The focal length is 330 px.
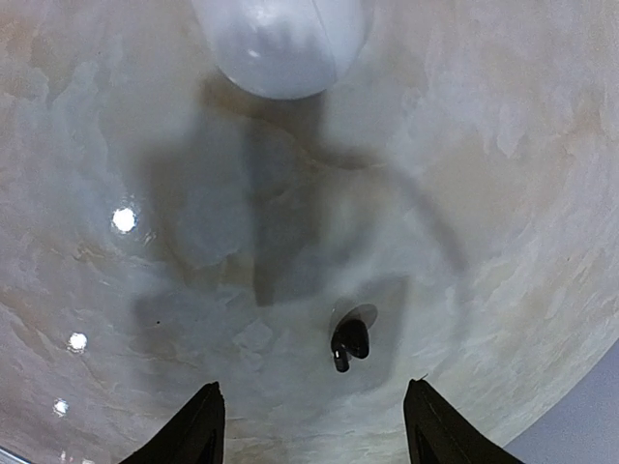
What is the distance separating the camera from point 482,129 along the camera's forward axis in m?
0.108

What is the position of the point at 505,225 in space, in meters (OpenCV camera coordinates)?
(0.087, -0.002, 0.130)

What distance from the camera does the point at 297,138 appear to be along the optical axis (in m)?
0.099

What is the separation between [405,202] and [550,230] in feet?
0.301

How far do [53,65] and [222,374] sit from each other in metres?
0.142

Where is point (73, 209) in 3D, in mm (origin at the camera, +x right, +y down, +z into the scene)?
(-83, -8, 94)

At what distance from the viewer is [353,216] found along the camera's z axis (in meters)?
0.115

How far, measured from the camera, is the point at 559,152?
0.119 metres

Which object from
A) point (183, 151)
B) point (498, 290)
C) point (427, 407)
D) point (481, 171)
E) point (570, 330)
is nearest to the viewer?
point (427, 407)

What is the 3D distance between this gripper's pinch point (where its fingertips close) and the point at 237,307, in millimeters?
48

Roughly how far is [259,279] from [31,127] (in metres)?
0.100

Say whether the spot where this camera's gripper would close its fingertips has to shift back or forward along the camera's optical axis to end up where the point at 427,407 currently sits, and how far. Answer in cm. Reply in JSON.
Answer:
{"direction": "back", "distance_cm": 1.9}

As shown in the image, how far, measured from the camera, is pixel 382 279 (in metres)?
0.130

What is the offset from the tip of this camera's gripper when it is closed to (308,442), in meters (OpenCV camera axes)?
(-0.003, 0.082, 0.087)

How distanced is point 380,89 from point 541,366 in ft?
0.820

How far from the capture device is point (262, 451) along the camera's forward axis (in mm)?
179

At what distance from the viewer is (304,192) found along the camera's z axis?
0.108 meters

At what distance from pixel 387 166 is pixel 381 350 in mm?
90

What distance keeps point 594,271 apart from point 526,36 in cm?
16.7

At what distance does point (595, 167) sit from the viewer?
128mm

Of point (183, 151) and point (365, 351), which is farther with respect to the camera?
point (365, 351)

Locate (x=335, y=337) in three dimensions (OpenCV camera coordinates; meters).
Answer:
(0.010, 0.046, 0.138)

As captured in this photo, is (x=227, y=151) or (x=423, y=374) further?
(x=423, y=374)

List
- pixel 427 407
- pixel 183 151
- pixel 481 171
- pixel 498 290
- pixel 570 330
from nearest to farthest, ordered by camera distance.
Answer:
pixel 427 407, pixel 183 151, pixel 481 171, pixel 498 290, pixel 570 330

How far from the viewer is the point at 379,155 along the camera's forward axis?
106 mm

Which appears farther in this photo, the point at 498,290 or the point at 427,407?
the point at 498,290

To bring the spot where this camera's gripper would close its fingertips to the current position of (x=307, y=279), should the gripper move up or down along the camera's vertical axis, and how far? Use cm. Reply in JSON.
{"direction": "up", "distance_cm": 3.4}
